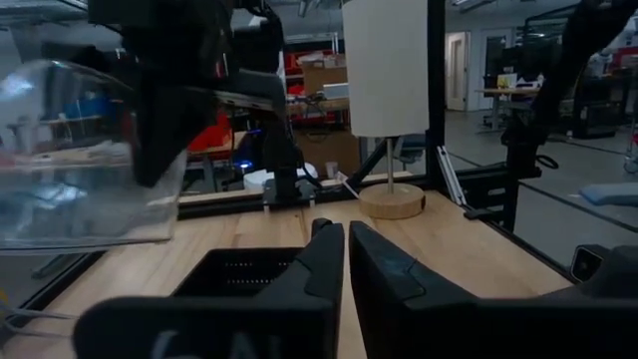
pixel (65, 109) z-depth (millimetres):
223
lens-to-pixel (322, 266) distance (millimetres):
71
pixel (547, 217) depth estimate (millimetres):
2583
closer one (pixel (363, 24), pixel (323, 31)):
pixel (363, 24)
pixel (381, 107) camera range (millimetres):
619
sensor-to-pixel (421, 123) distance (millimetres):
638
